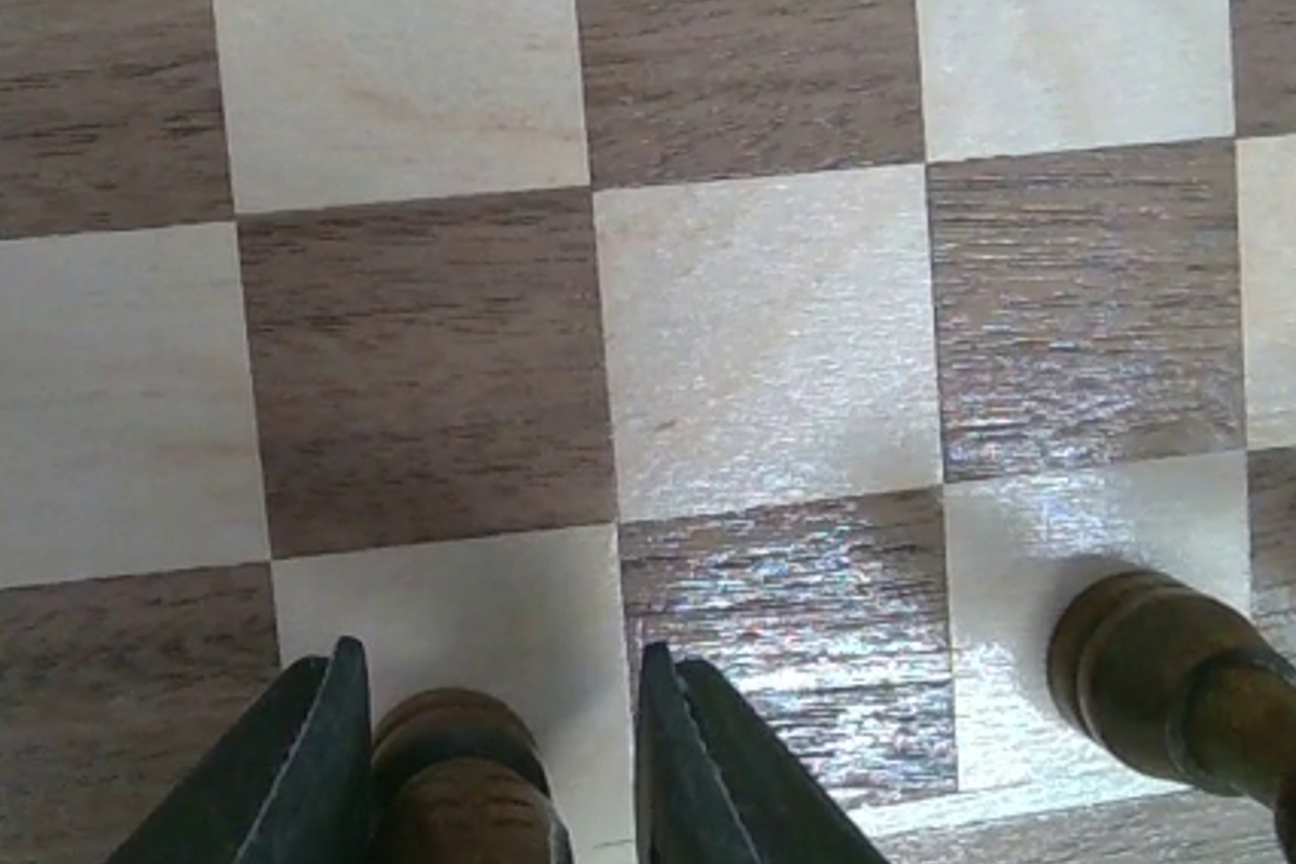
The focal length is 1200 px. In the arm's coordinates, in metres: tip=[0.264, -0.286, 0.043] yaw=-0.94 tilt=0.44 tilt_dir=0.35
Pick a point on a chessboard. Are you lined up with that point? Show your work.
Chessboard: pixel (540, 120)
Where the gripper would land: (508, 721)
Error right in the image ≈ 0.003 m
Error up in the image ≈ 0.050 m
Image right, in the arm's axes = (cos(yaw), sin(yaw)) = (cos(-0.94), sin(-0.94)) = (0.590, -0.808)
Image up, in the arm's axes = (-sin(yaw), cos(yaw)) = (0.808, 0.590)
Move = error right × image right + error up × image up = 0.003 × (0.590, -0.808) + 0.050 × (0.808, 0.590) = (0.042, 0.027) m
Target = tip + move = (0.264, -0.286) + (0.042, 0.027) = (0.306, -0.259) m
Length of the move = √(0.042² + 0.027²) = 0.050 m
Lined up (within 0.02 m)? 0.050 ≥ 0.02, so no
